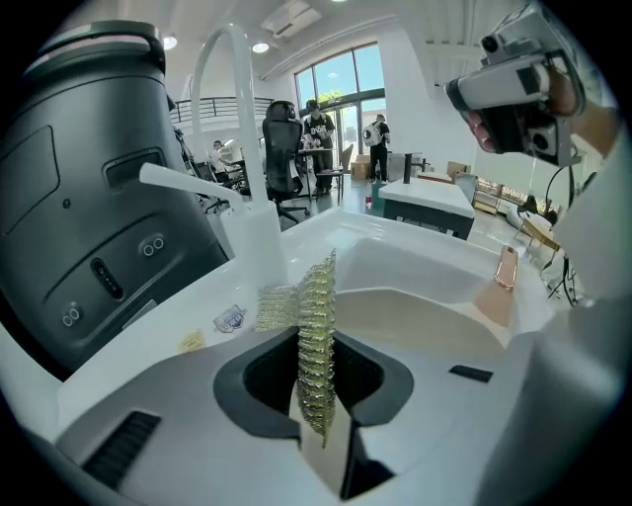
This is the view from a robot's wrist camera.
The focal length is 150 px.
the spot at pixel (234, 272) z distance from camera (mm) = 196
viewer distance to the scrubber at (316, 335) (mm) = 84
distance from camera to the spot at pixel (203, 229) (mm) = 334
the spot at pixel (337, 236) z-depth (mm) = 283
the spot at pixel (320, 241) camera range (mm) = 273
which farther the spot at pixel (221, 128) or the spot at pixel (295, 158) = spot at pixel (221, 128)
